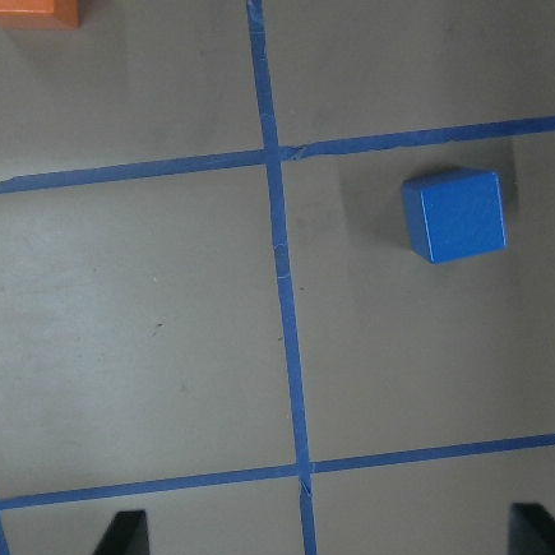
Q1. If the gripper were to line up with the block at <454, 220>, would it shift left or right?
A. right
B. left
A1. A.

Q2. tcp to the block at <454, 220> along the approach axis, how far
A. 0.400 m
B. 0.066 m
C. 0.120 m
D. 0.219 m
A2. D.

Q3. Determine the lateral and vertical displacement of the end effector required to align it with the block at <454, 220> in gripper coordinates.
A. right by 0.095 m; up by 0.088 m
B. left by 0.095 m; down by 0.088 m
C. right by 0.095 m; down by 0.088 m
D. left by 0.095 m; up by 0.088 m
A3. A.

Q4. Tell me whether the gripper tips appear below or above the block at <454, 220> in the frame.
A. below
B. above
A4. A.

